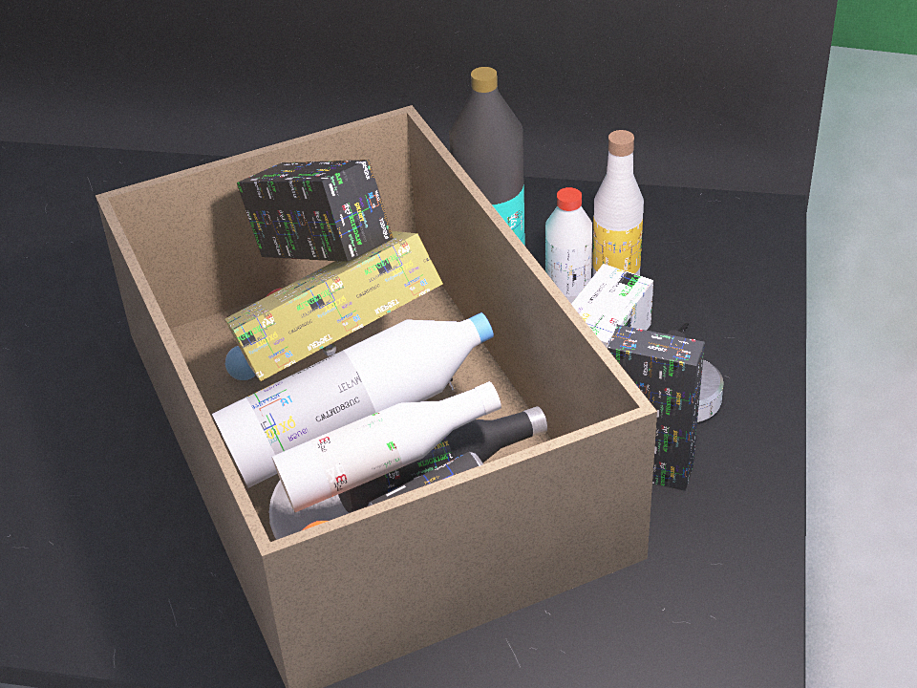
Input: Which sits in front relative to the camera, the spot at pixel (343, 115) or the bottle near (568, 245)?
Output: Should be the bottle near (568, 245).
Input: Does the box near (315, 210) fall at a range of less than 3m from the camera?
Output: yes
Input: What's the depth to the spot at pixel (628, 678), in m?
Output: About 1.46m from the camera.
Input: distance from camera to the spot at pixel (373, 367), in m?
Output: I'd estimate 1.56m.
Input: which one closer to camera, the spot at pixel (366, 643) or the spot at pixel (479, 202)?
Output: The spot at pixel (366, 643) is in front.
Input: Camera distance of the spot at pixel (561, 415), in m?
Output: Somewhere near 1.64m.
Input: does the spot at pixel (606, 497) exceed 0.87m in distance from the camera
Output: yes
